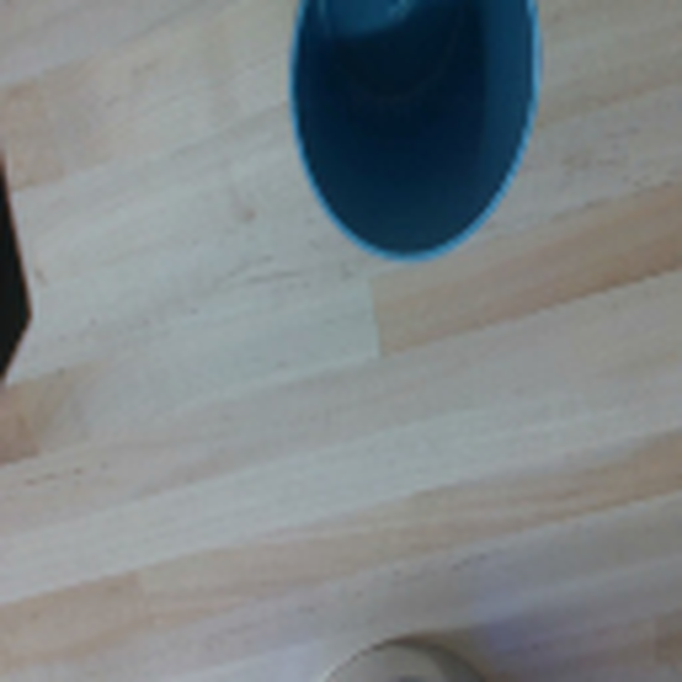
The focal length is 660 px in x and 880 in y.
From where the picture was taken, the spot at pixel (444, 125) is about 276 mm away.
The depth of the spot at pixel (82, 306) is 329 mm.
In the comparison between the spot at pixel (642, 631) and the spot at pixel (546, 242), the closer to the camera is the spot at pixel (546, 242).
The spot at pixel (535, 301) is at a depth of 337 mm.
